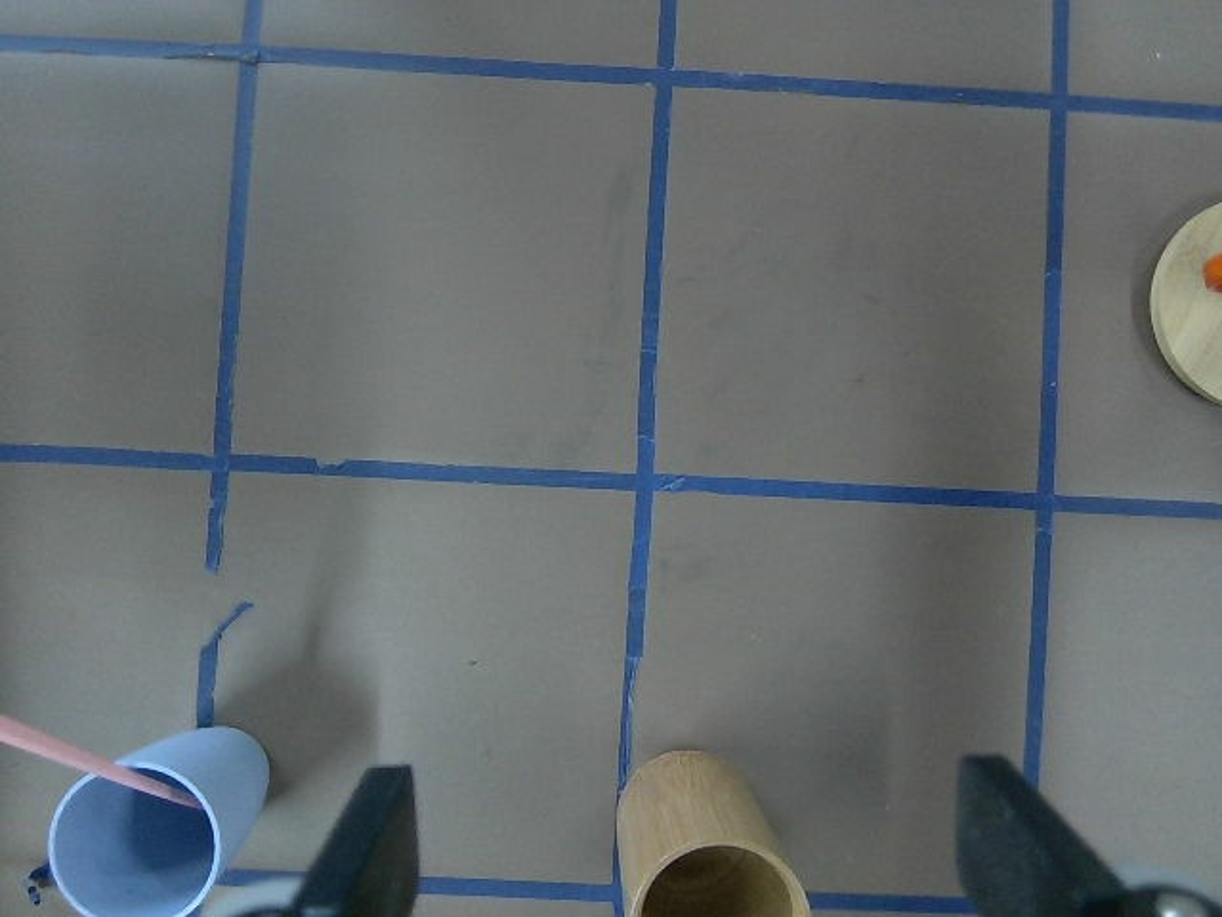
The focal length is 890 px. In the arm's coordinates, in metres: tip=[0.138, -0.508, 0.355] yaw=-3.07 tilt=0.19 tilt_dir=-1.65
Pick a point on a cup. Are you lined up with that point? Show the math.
Cup: pixel (134, 854)
Spot straight below the gripper: (621, 606)
Error right in the picture ≈ -0.253 m
Error up in the picture ≈ -0.117 m
Picture right, in the arm's axes = (cos(yaw), sin(yaw)) = (cos(-3.07), sin(-3.07)) = (-0.997, -0.072)
Picture up, in the arm's axes = (-sin(yaw), cos(yaw)) = (0.072, -0.997)
Move = error right × picture right + error up × picture up = -0.253 × (-0.997, -0.072) + (-0.117) × (0.072, -0.997) = (0.244, 0.135) m
Goal = tip + move = (0.138, -0.508) + (0.244, 0.135) = (0.382, -0.373) m
Length of the move = √(0.244² + 0.135²) = 0.279 m
Lined up (within 0.02 m)? 0.279 ≥ 0.02, so no
